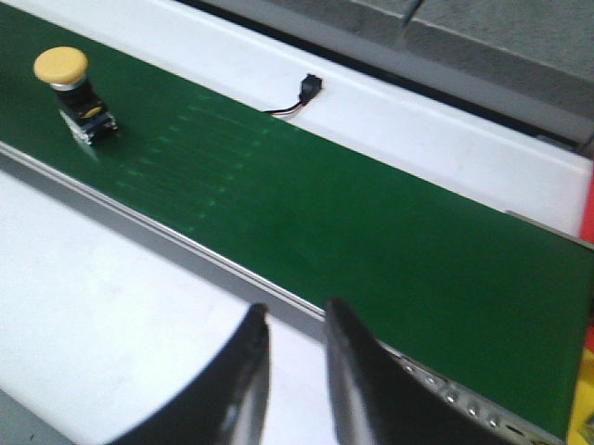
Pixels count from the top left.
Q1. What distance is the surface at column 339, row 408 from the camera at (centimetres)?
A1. 9.3

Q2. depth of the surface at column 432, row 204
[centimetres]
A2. 37.6

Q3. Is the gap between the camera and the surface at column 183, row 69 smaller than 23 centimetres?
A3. No

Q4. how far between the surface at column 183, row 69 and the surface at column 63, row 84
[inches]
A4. 8.7

